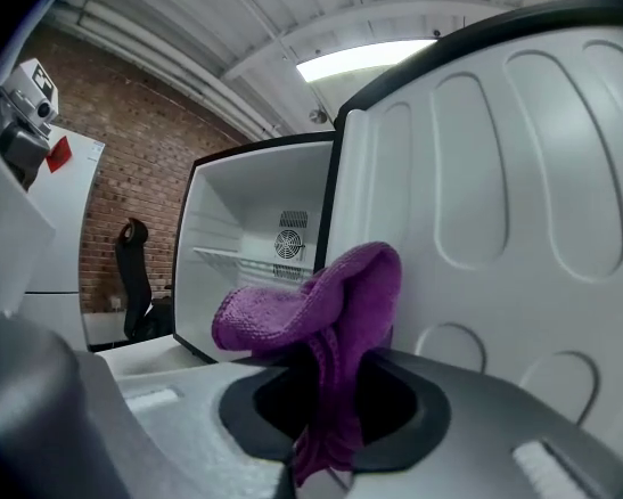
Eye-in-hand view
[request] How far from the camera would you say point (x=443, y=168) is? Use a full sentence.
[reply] Relative to the camera, point (x=443, y=168) sits at a depth of 8.1 centimetres.
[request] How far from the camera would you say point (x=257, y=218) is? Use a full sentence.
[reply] Relative to the camera, point (x=257, y=218) sits at a depth of 52.4 centimetres.
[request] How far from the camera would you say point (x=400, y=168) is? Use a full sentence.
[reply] Relative to the camera, point (x=400, y=168) sits at a depth of 10.9 centimetres.
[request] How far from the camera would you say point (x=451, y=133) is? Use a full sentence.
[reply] Relative to the camera, point (x=451, y=133) sits at a depth of 7.7 centimetres.
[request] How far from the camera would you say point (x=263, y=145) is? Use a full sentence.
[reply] Relative to the camera, point (x=263, y=145) sits at a depth of 29.4 centimetres.
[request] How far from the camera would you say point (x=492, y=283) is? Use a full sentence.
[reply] Relative to the camera, point (x=492, y=283) sits at a depth of 5.2 centimetres.
